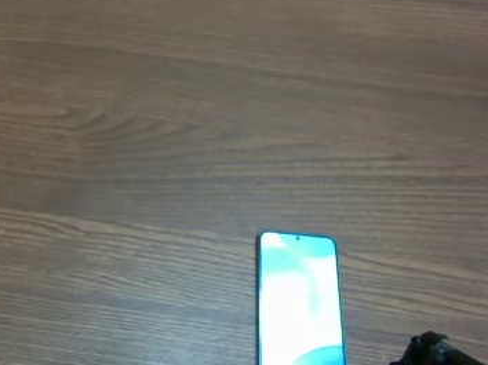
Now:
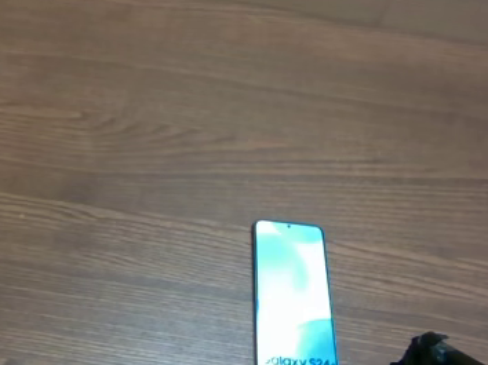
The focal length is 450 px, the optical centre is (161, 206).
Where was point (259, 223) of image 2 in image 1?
[265, 235]
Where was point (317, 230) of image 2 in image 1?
[329, 242]
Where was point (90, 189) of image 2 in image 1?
[76, 198]
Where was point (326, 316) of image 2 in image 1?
[336, 341]
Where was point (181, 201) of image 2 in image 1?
[177, 211]
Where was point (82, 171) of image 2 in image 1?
[67, 178]
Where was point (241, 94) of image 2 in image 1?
[248, 81]
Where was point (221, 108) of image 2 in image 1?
[224, 98]
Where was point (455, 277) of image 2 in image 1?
[484, 293]
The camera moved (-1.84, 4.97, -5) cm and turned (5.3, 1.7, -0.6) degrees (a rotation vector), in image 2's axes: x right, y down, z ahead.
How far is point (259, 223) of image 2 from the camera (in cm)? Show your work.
Match in image 1: (265, 235)
Lens distortion: small
Without the rotation = (265, 235) rotated by (-5.3, -1.7, 0.6) degrees = (251, 278)
Parallax in y = 278 - 223 = 55 px
Pixels from centre = 278 - 206 = 72 px
Depth = (focal length · move down - pixels from centre · move ahead) / parallax = (450 · 4.97 - 72 · (-5)) / 55 = (2236.5 - (-360)) / 55 = 2596.5 / 55 = 47.2 cm
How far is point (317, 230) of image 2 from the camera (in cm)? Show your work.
Match in image 1: (329, 242)
Lens distortion: small
Without the rotation = (329, 242) rotated by (-5.3, -1.7, 0.6) degrees = (315, 285)
Parallax in y = 285 - 230 = 55 px
Pixels from centre = 285 - 206 = 79 px
Depth = (focal length · move down - pixels from centre · move ahead) / parallax = (450 · 4.97 - 79 · (-5)) / 55 = (2236.5 - (-395)) / 55 = 2631.5 / 55 = 47.8 cm
